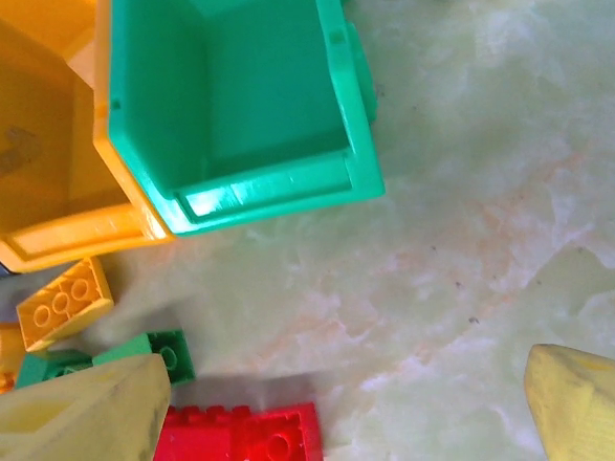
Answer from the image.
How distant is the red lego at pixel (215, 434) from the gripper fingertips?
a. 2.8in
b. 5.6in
b
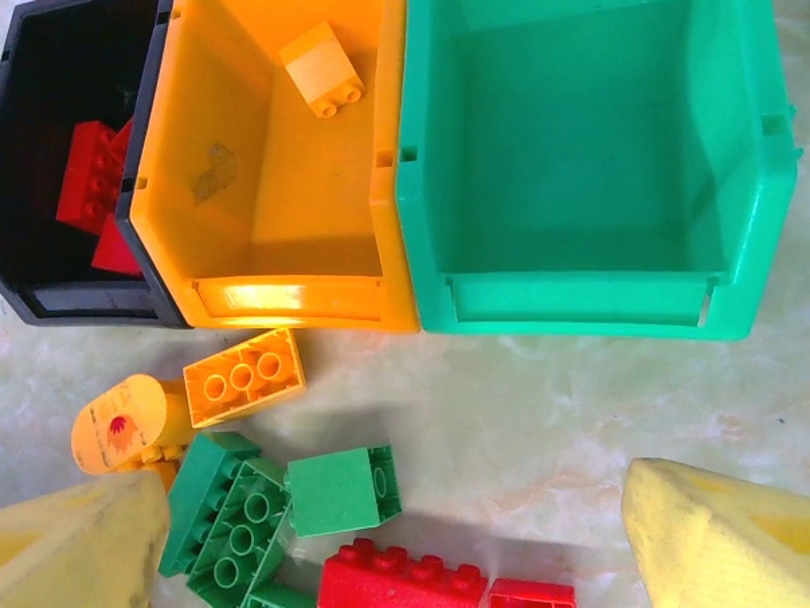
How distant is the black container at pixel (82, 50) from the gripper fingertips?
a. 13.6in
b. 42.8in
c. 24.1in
a
